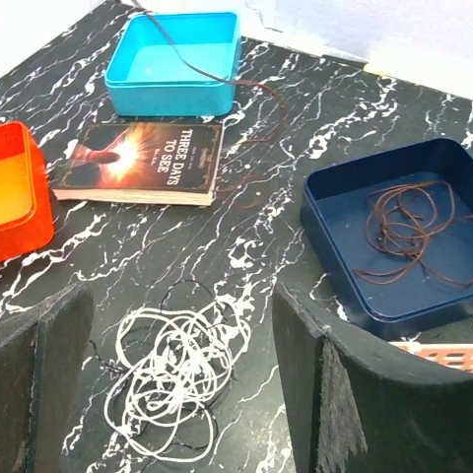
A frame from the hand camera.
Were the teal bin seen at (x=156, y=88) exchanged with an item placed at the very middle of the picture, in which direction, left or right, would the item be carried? left
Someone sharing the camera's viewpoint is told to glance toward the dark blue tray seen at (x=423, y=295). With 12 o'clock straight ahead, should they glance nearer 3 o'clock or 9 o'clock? 3 o'clock
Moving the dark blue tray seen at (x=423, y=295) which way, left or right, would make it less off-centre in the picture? left
